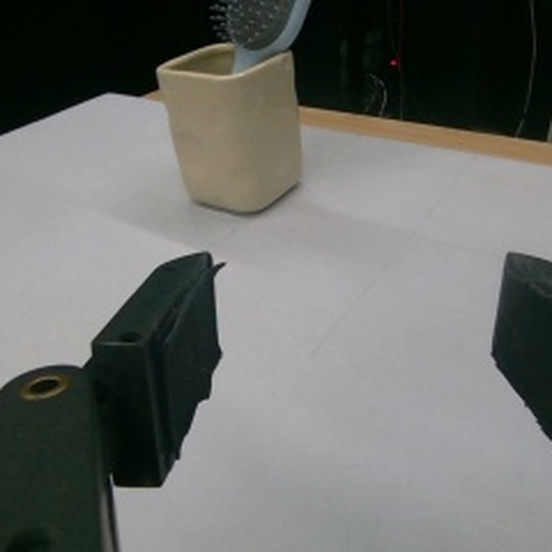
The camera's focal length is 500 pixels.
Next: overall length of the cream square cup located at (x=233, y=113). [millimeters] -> approximately 138 millimeters
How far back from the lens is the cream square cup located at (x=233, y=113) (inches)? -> approximately 13 inches
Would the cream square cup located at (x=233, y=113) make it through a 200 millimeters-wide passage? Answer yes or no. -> yes
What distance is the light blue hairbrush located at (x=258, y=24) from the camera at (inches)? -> approximately 14 inches
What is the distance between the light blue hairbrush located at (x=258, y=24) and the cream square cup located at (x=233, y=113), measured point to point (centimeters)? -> approximately 8 centimeters
